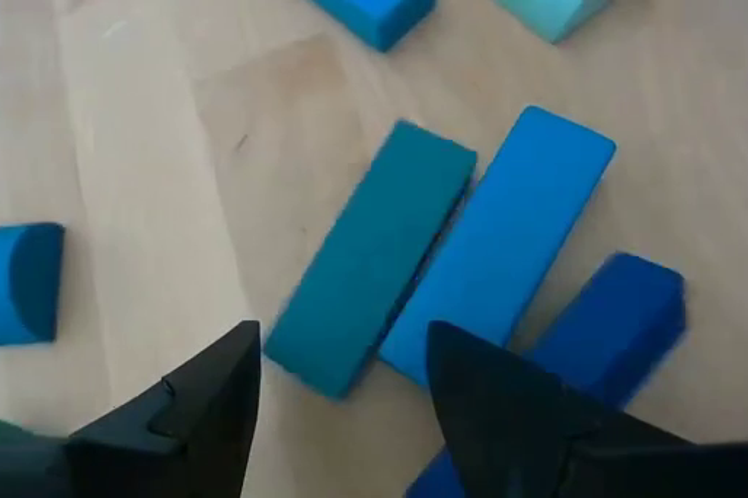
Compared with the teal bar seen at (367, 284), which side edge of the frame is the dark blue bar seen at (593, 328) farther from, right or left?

left

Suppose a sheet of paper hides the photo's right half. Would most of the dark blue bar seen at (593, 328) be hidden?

yes

